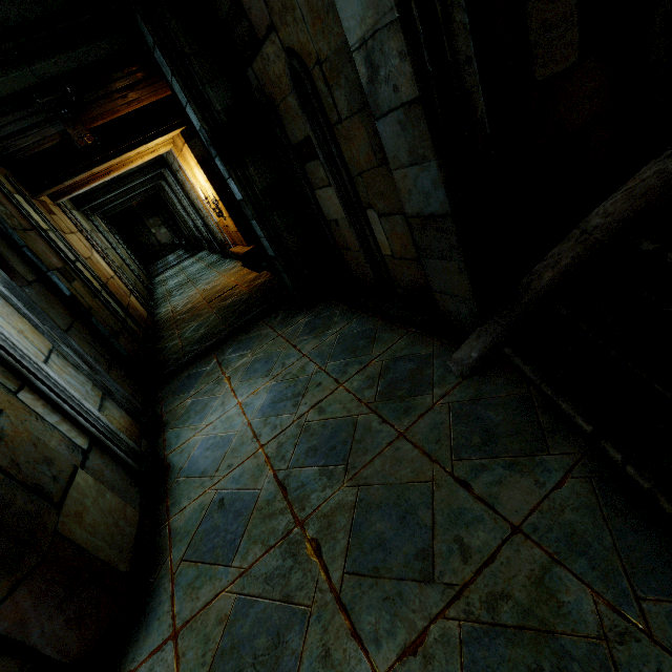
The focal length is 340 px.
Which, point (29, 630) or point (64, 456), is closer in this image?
point (29, 630)

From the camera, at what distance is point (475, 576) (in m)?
1.63

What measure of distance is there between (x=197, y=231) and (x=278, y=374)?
13.5 m

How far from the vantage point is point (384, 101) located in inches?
84.8

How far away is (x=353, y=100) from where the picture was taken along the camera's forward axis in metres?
2.66

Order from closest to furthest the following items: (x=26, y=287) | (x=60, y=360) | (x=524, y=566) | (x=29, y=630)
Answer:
(x=524, y=566) → (x=29, y=630) → (x=60, y=360) → (x=26, y=287)

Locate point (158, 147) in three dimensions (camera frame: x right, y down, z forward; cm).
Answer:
(-448, -475, 846)

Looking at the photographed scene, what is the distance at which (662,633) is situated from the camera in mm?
1254

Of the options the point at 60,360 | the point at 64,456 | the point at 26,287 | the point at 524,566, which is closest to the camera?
the point at 524,566

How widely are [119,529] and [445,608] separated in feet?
7.44

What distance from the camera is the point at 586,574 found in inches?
57.9

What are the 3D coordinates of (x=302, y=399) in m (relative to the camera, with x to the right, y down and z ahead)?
(-0.33, 0.64, 3.39)

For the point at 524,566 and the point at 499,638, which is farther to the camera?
the point at 524,566

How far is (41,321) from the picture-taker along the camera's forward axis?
342 centimetres

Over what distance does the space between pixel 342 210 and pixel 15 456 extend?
339 cm

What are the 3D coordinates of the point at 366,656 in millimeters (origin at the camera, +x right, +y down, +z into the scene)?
(145, 1497, 1568)

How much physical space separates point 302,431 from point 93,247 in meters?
8.74

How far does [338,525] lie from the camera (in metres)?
2.15

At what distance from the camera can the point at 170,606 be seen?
2.20 m

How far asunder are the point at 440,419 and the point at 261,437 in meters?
1.68

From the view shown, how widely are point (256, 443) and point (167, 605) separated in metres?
1.26

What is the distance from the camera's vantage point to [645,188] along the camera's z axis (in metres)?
2.05

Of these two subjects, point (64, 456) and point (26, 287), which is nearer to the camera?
point (64, 456)
